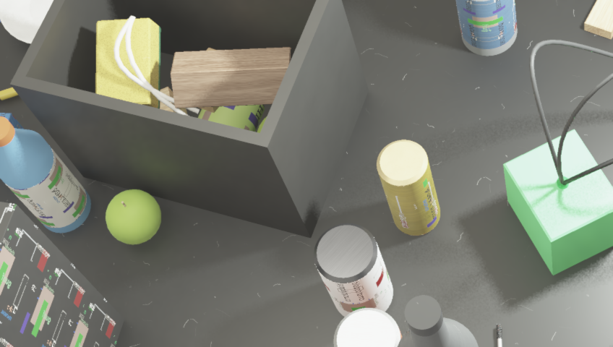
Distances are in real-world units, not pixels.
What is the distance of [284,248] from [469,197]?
216 mm

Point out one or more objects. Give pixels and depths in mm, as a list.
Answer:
- can (353, 269): 1237 mm
- bottle (41, 179): 1361 mm

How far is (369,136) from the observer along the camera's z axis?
1443mm

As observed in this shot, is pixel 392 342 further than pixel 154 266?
No

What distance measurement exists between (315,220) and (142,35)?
283mm

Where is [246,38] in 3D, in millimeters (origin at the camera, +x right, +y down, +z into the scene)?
(-69, -157, 1436)

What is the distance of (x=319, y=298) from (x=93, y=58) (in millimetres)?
381

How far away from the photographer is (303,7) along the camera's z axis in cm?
132.4

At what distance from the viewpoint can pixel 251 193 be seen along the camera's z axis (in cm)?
133.7

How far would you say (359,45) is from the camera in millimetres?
1503

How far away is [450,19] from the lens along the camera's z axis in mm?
1494

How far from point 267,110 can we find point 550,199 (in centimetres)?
38.5

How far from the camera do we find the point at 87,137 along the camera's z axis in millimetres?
1366

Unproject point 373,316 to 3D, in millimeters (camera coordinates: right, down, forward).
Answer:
(66, 141, 1210)

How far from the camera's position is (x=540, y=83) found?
1430 mm

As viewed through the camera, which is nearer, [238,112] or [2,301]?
[2,301]

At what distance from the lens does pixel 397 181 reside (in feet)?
4.13

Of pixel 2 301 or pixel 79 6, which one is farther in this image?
pixel 79 6
